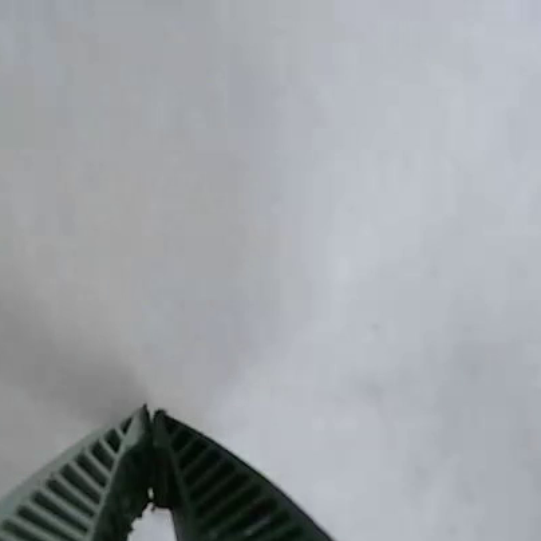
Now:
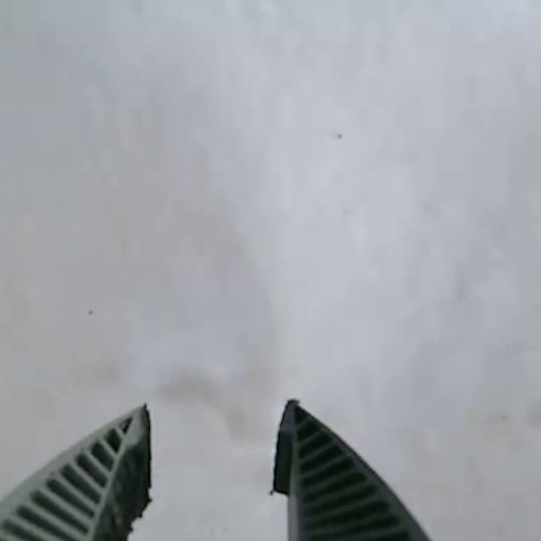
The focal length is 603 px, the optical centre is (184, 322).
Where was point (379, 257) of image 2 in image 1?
out of view
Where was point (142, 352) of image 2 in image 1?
[389, 360]
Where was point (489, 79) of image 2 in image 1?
out of view
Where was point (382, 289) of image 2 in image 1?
out of view
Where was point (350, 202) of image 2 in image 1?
out of view
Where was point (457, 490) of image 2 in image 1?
out of view
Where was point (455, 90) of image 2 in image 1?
out of view
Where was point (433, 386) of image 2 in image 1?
out of view
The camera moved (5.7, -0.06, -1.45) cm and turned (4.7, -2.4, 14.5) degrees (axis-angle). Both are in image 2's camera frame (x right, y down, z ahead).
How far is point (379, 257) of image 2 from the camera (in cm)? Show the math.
In image 1: out of view, so can't triangulate
Depth by eye ≈ 13.2 cm
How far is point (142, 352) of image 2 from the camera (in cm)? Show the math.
In image 1: (389, 360)
Lens distortion: small
Corrected for the turn = (389, 360) rotated by (-4.7, 2.4, -14.5) degrees = (428, 353)
Parallax in x = 428 − 142 = 286 px
Pixels from centre = 428 − 184 = 244 px
Depth = (focal length × move right − pixels from centre × move ahead) / parallax = (603 × 5.7 − 244 × (-1.45)) / 286 = (3437.1 − (-353.8)) / 286 = 3790.9 / 286 = 13.3 cm
